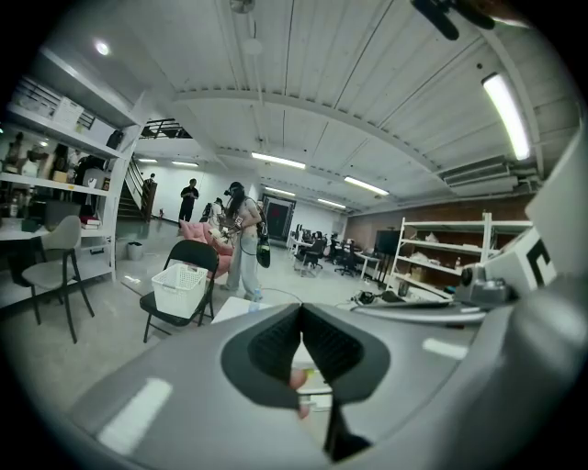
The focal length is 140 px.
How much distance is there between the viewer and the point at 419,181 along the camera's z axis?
2.546 m

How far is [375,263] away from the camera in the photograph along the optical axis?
14.151 ft

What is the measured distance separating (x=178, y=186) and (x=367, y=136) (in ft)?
19.516

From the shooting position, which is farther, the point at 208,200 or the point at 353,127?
the point at 208,200

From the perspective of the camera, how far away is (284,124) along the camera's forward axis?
210.6 cm

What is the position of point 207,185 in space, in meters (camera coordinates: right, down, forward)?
(-3.227, -1.732, 4.249)

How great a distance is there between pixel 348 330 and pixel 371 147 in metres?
3.005

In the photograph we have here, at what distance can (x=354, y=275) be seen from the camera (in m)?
4.292

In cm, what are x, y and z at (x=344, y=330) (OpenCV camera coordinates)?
(2.4, 5.2, 6.3)

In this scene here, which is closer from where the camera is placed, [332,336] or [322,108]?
[332,336]

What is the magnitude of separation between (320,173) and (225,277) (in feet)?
11.010

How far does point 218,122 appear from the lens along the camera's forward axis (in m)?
2.148

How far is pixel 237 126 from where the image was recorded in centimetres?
226.9

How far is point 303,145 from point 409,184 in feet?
9.144

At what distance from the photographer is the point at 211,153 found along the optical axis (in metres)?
3.129

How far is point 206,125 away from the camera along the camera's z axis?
2.225 metres

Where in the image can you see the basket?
[179,286]

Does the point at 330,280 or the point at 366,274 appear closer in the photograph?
the point at 330,280
